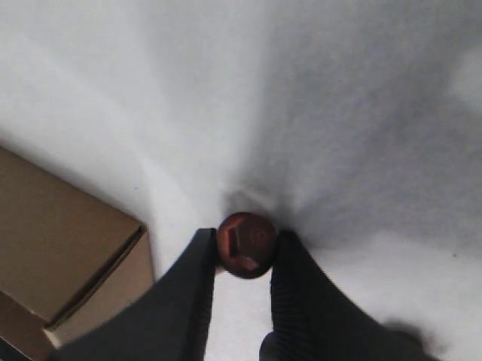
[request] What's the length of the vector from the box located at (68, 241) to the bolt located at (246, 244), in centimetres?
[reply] Close to 7.9 centimetres.
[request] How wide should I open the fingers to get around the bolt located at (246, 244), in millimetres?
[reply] Something like 17 millimetres.
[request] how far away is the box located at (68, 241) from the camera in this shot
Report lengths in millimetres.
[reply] The camera is 145 millimetres from the box located at (68, 241).
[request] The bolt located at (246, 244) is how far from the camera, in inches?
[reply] 4.2 inches.
